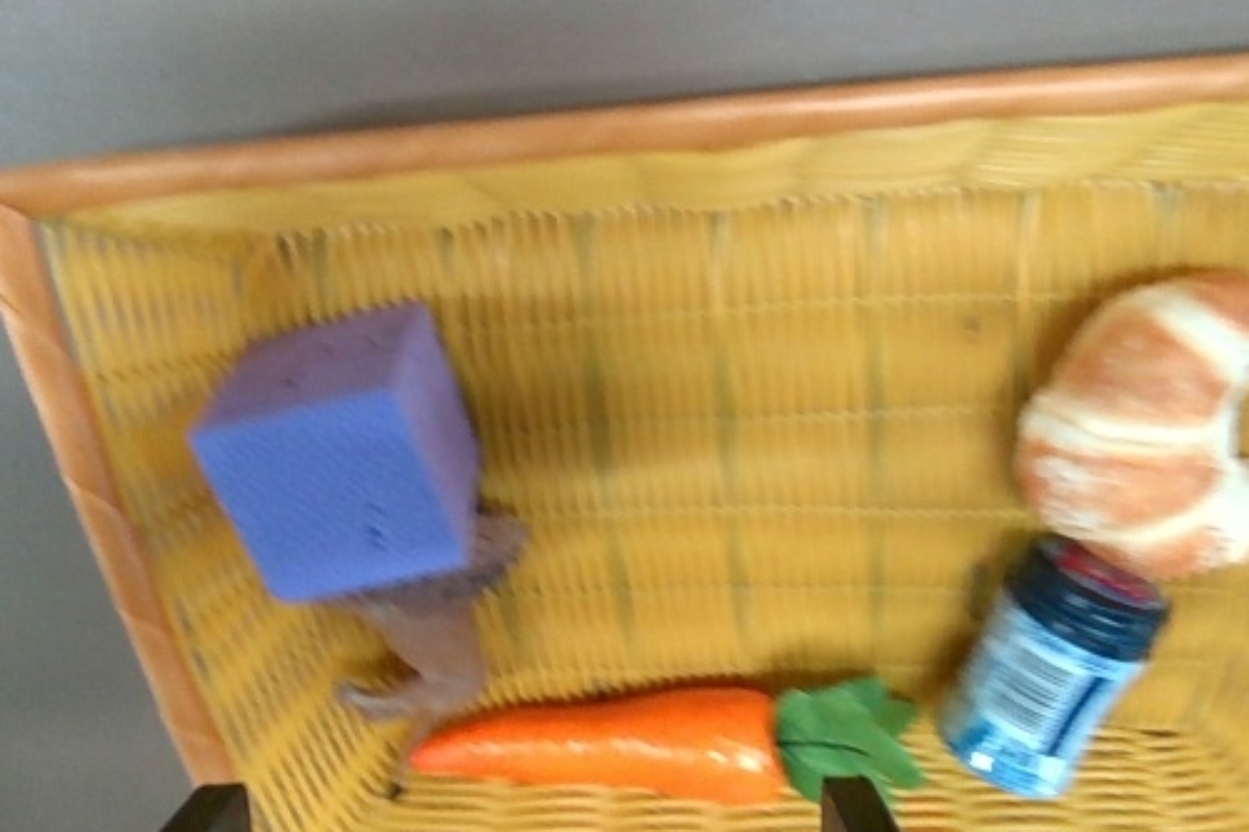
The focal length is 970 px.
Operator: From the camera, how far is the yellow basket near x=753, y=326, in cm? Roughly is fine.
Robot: 31 centimeters
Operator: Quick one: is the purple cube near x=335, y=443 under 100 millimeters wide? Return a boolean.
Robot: True
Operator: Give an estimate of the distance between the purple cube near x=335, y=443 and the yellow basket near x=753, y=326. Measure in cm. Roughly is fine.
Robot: 13 centimeters
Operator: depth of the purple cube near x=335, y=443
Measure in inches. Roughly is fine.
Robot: 10 inches
